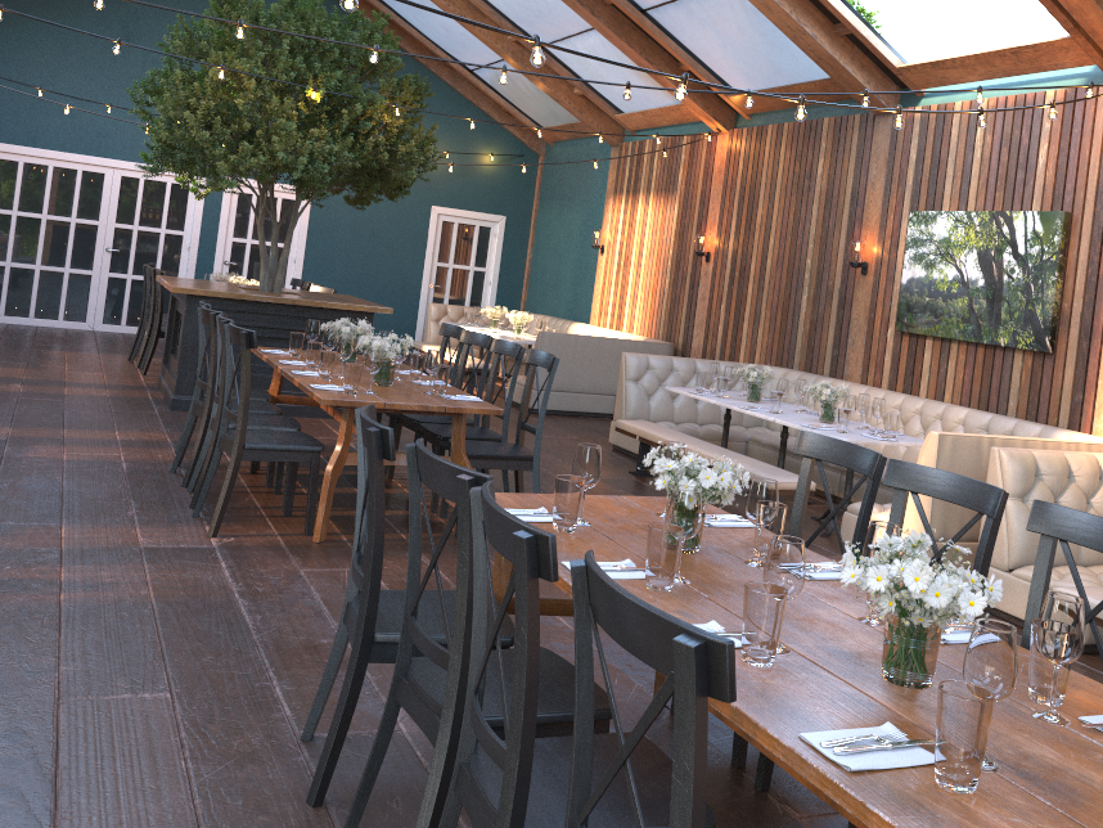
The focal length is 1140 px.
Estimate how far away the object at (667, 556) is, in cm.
287.2
